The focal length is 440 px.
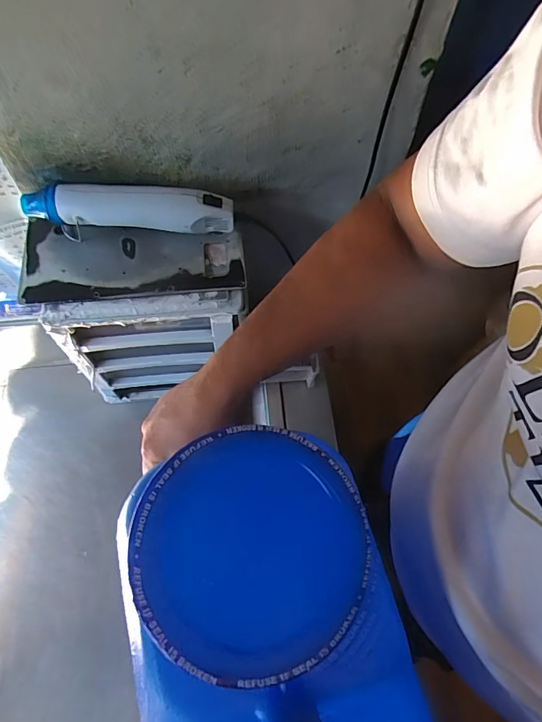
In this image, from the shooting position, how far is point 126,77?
1.285 ft

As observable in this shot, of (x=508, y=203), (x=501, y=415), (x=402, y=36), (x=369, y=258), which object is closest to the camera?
(x=508, y=203)

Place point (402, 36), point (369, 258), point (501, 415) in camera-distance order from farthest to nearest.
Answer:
1. point (402, 36)
2. point (369, 258)
3. point (501, 415)

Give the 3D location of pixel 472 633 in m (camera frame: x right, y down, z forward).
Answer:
(0.132, 0.179, 0.287)

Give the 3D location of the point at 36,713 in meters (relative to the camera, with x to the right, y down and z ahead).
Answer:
(-0.293, 0.443, 0.549)

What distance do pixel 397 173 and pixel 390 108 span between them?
0.16 meters

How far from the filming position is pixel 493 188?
9.47 inches

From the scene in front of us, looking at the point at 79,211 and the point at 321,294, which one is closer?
the point at 321,294

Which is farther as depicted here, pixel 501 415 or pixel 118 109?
pixel 118 109

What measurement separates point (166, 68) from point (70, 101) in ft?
0.32

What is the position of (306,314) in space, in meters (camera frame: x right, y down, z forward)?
(0.029, -0.038, 0.354)

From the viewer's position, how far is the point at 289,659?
0.660 ft

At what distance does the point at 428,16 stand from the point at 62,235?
0.43 metres

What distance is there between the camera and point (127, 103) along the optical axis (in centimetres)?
41.6

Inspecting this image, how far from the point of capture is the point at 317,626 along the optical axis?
0.21m

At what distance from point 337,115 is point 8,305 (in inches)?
24.84

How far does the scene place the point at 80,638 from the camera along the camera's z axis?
1.909ft

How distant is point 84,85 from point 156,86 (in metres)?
0.06

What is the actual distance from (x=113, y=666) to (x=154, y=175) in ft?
2.04

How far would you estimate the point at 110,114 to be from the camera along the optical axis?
423 mm

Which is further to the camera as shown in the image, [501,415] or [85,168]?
[85,168]

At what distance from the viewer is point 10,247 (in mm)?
617

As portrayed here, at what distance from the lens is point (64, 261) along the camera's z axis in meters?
0.50
